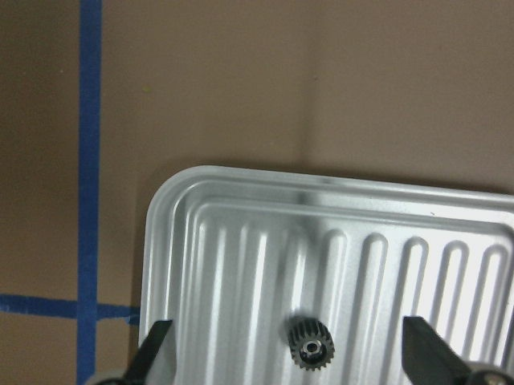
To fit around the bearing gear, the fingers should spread 2.1 cm.
